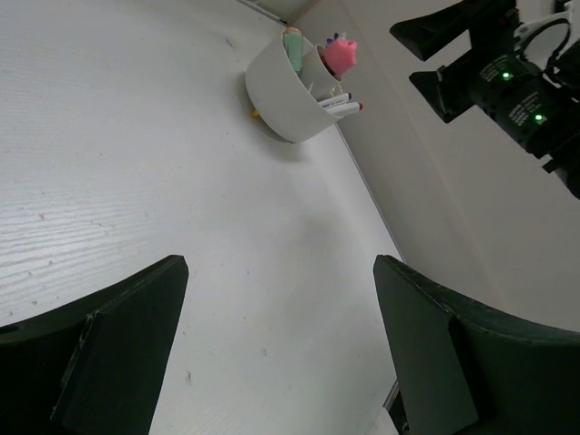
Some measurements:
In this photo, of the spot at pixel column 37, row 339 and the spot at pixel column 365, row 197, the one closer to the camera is the spot at pixel column 37, row 339.
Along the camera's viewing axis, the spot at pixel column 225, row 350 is 31.7 cm out.
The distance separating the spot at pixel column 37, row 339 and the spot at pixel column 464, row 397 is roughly 8.3 cm.
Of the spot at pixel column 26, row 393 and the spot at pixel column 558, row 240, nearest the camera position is the spot at pixel column 26, row 393.
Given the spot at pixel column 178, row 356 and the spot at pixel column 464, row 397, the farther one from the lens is the spot at pixel column 178, row 356.
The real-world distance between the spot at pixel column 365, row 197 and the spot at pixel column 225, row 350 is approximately 48.6 cm.
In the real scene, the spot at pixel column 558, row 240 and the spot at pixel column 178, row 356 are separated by 70.8 cm, point to point.
